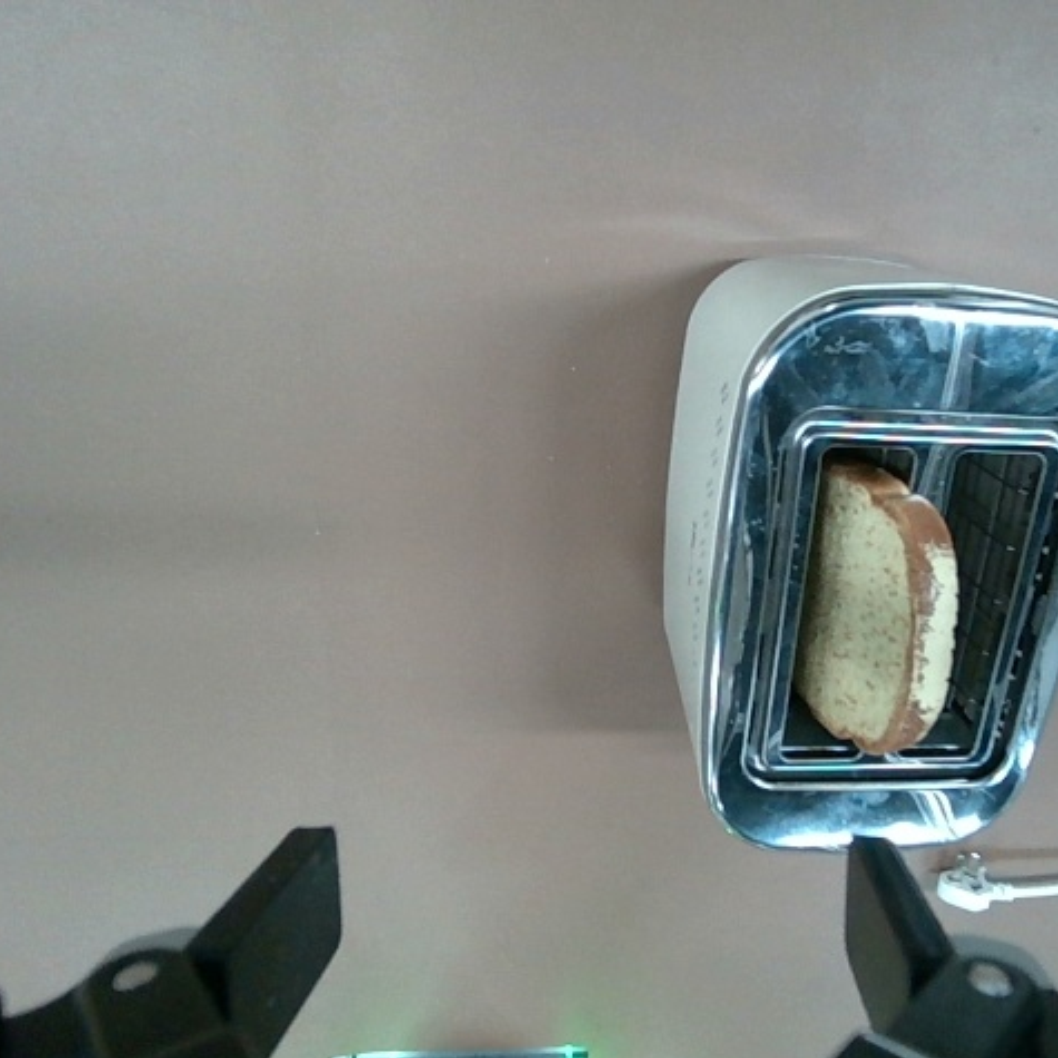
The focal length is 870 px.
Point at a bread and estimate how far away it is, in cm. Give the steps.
Position in the image: (883, 580)
Opposite edges: (861, 749), (897, 480)
Size in the image = √((897 − 861)² + (749 − 480)²) = 271 px
Actual size ≈ 10.5 cm
Depth = focal length × actual size / size in the image = 870 × 10.5 / 271 = 33.7 cm
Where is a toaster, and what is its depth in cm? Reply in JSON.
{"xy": [976, 390], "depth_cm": 31.2}
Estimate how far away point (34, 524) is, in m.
0.47
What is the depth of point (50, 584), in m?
0.49
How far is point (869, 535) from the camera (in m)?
0.32
